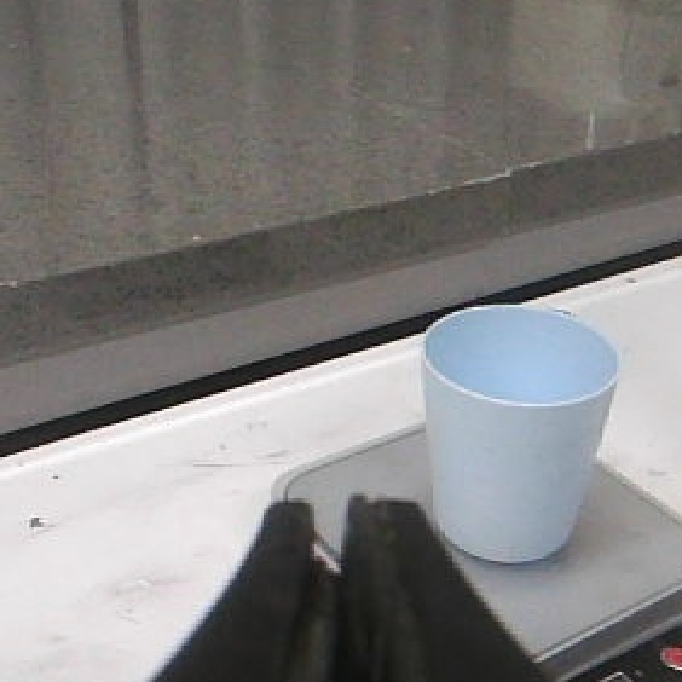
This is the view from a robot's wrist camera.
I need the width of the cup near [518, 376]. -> Somewhere near 65 millimetres.
